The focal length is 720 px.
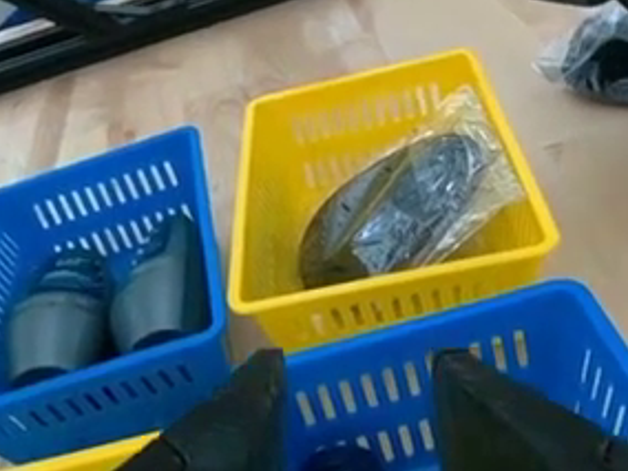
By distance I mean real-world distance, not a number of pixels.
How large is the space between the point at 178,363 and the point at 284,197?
130 millimetres

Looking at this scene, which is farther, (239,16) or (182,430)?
(239,16)

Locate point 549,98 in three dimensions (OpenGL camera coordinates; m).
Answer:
(0.129, 0.075, -0.402)

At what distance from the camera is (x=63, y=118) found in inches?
21.47

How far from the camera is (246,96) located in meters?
0.498

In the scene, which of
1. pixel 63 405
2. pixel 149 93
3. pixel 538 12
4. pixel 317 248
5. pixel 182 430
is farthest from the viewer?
pixel 149 93

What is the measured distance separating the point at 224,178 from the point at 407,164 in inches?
5.69

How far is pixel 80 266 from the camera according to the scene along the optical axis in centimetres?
33.4

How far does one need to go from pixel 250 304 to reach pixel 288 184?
0.130 m

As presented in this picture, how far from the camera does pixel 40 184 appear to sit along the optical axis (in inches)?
13.93

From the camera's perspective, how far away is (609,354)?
0.645 feet

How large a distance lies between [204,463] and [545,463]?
3.3cm

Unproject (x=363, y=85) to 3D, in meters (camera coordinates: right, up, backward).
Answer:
(0.024, 0.073, -0.353)

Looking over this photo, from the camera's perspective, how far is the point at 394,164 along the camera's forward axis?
31.9cm

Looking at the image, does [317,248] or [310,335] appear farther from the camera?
[317,248]

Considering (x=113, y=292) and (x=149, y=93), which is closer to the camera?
(x=113, y=292)

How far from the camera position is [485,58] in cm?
45.5

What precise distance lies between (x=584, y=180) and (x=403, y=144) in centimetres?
8.7

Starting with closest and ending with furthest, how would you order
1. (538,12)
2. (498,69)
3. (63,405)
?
(63,405) < (498,69) < (538,12)

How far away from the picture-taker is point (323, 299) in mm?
240

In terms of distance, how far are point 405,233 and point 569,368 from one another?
86 millimetres

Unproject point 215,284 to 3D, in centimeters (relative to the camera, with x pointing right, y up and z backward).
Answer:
(-3.6, -1.8, -25.5)

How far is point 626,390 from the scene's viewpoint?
0.621 ft
